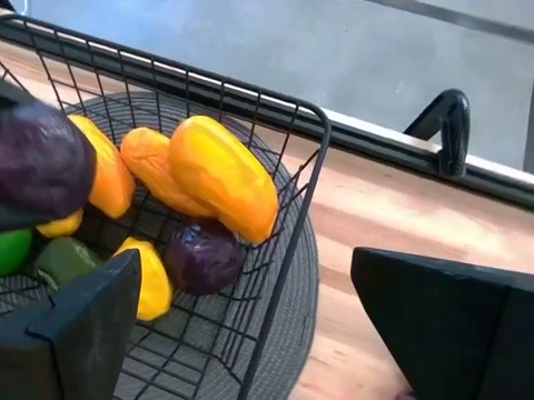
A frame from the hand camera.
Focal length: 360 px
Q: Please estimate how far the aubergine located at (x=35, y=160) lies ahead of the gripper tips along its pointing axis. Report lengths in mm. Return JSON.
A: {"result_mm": 75}
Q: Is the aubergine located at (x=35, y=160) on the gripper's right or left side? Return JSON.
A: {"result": "left"}
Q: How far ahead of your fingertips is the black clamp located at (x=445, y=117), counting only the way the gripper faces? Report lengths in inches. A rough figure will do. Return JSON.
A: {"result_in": 11}
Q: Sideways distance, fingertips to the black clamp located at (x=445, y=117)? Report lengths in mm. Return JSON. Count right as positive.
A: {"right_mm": 224}
